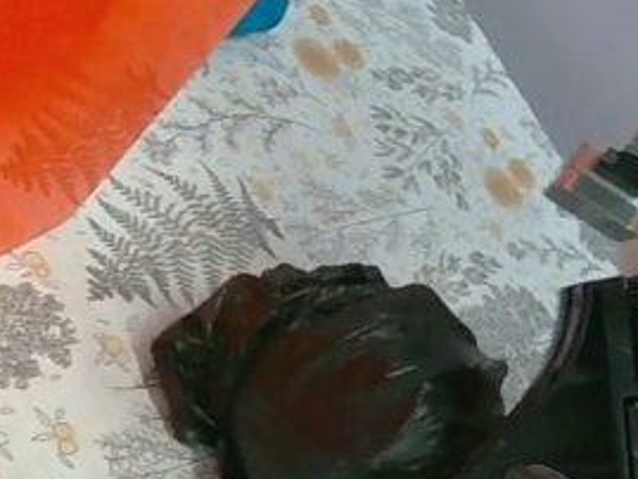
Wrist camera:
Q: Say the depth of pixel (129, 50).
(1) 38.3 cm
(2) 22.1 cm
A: (1)
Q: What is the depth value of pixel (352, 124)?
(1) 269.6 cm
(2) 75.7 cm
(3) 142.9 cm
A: (2)
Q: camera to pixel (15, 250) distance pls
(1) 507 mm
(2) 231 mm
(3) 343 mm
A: (1)
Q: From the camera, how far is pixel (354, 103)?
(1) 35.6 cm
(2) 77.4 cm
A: (2)
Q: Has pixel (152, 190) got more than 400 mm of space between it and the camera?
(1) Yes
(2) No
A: (1)
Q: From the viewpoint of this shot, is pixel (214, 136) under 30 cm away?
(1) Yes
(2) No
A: (2)
